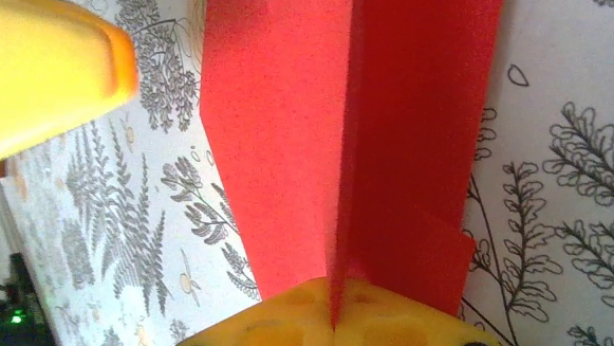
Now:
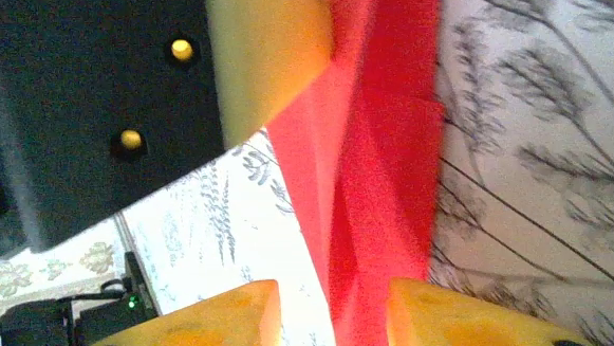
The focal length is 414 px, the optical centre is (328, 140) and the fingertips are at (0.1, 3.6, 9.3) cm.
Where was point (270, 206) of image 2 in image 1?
[219, 271]
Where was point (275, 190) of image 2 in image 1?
[228, 256]
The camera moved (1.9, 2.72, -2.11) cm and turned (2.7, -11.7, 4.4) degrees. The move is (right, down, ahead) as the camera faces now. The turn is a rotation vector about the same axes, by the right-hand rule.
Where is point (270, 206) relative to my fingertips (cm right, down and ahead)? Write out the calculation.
Match in image 1: (219, 271)
Lens distortion: small
With the camera's turn undone = (219, 271) rotated by (-2.7, 11.7, -4.4) degrees = (316, 293)
Shift in y = 293 − 206 = 87 px
Pixels from centre = 293 − 140 = 153 px
Depth = (focal length × move down − pixels from centre × move ahead) / shift = (414 × 2.72 − 153 × (-2.11)) / 87 = (1126.08 − (-322.83)) / 87 = 1448.91 / 87 = 16.7 cm
Right of the camera = (x − centre x) × depth / focal length = (270 − 328) × 16.7 / 414 = -2.3 cm
Down from the camera = (y − centre y) × depth / focal length = (206 − 140) × 16.7 / 414 = 2.7 cm
From the fingertips = (right, down, depth) − fingertips = (-2.3, 2.7, 16.7) − (0.1, 3.6, 9.3) = (-2.4, -0.9, 7.4) cm
Would closing now pinch that exact spot? no
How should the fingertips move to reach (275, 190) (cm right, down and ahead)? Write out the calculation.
Match in image 1: (228, 256)
Lens distortion: small
With the camera's turn undone = (228, 256) rotated by (-2.7, 11.7, -4.4) degrees = (323, 278)
Shift in y = 278 − 190 = 88 px
Pixels from centre = 278 − 140 = 138 px
Depth = (focal length × move down − pixels from centre × move ahead) / shift = (414 × 2.72 − 138 × (-2.11)) / 88 = (1126.08 − (-291.18)) / 88 = 1417.26 / 88 = 16.1 cm
Right of the camera = (x − centre x) × depth / focal length = (275 − 328) × 16.1 / 414 = -2.1 cm
Down from the camera = (y − centre y) × depth / focal length = (190 − 140) × 16.1 / 414 = 1.9 cm
From the fingertips = (right, down, depth) − fingertips = (-2.1, 1.9, 16.1) − (0.1, 3.6, 9.3) = (-2.2, -1.7, 6.8) cm
Would closing now pinch that exact spot? no
